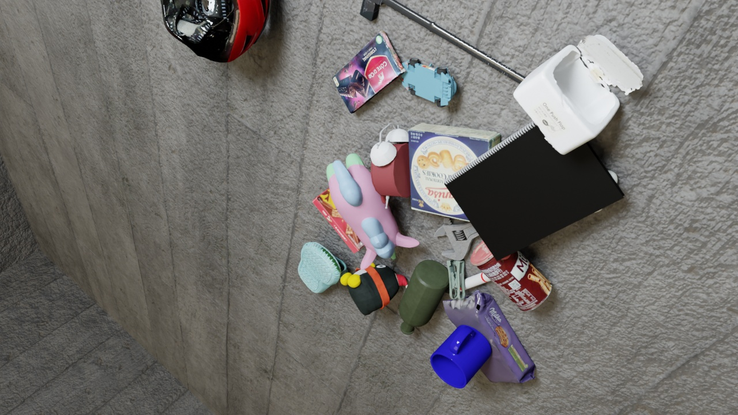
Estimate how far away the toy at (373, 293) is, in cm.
111.5
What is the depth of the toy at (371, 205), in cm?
95.6
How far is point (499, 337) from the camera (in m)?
0.987
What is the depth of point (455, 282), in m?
0.978
